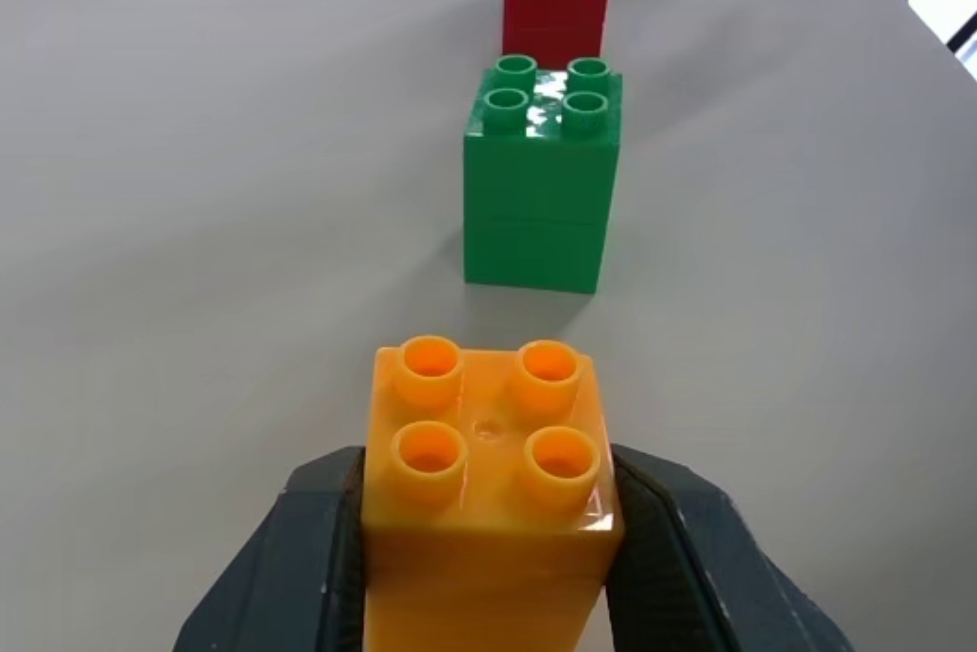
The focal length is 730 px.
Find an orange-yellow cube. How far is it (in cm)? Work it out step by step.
Location: (490, 510)
Opposite edges: (364, 498), (617, 506)
Size in the image = √((617 - 364)² + (506 - 498)²) = 253 px
Physical size ≈ 3.0 cm
Distance = focal length × physical size / size in the image = 730 × 3.0 / 253 = 8.7 cm
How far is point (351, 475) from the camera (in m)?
0.089
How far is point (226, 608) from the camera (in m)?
0.067
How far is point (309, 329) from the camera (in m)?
0.170
